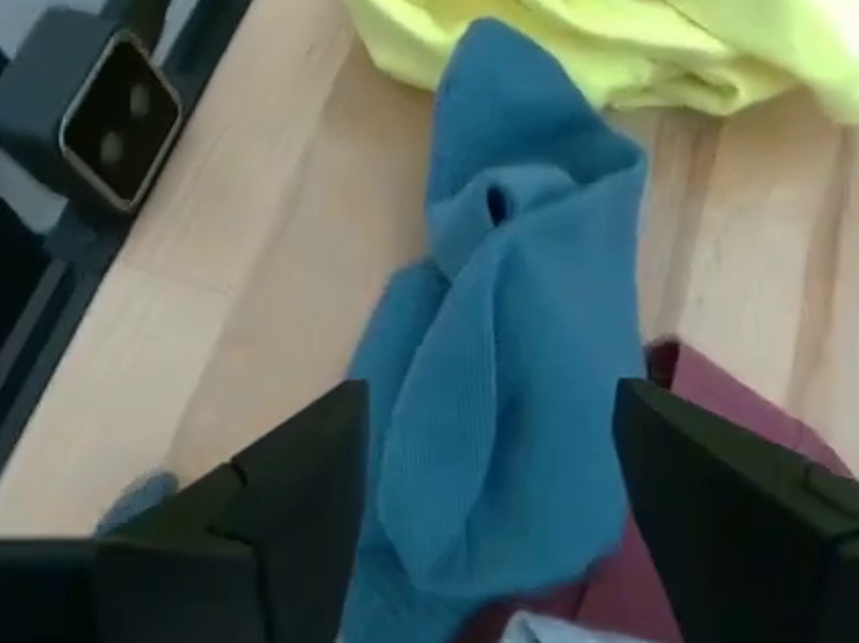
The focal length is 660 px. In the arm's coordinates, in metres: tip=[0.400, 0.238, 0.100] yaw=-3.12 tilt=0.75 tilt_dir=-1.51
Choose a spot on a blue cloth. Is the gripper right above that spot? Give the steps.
Blue cloth: at (493, 371)
Where the gripper would land: (477, 454)
Error right in the picture ≈ 0.004 m
Error up in the picture ≈ 0.018 m
Picture right, in the arm's axes = (cos(yaw), sin(yaw)) = (cos(-3.12), sin(-3.12)) = (-1.000, -0.022)
Picture up, in the arm's axes = (-sin(yaw), cos(yaw)) = (0.022, -1.000)
Move = error right * picture right + error up * picture up = 0.004 * (-1.000, -0.022) + 0.018 * (0.022, -1.000) = (-0.004, -0.018) m
Target = tip + move = (0.400, 0.238) + (-0.004, -0.018) = (0.396, 0.220) m
Length of the move = sqrt((-0.004)^2 + (-0.018)^2) = 0.018 m
Lined up (within 0.02 m)? 0.018 < 0.02, so yes
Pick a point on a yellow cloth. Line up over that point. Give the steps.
Yellow cloth: at (666, 7)
Where the gripper would land: (477, 454)
Error right in the picture ≈ 0.060 m
Error up in the picture ≈ 0.129 m
Picture right, in the arm's axes = (cos(yaw), sin(yaw)) = (cos(-3.12), sin(-3.12)) = (-1.000, -0.022)
Picture up, in the arm's axes = (-sin(yaw), cos(yaw)) = (0.022, -1.000)
Move = error right * picture right + error up * picture up = 0.060 * (-1.000, -0.022) + 0.129 * (0.022, -1.000) = (-0.057, -0.130) m
Target = tip + move = (0.400, 0.238) + (-0.057, -0.130) = (0.343, 0.108) m
Length of the move = sqrt((-0.057)^2 + (-0.130)^2) = 0.142 m
Lined up to begin with (within 0.02 m)? 0.142 >= 0.02, so no
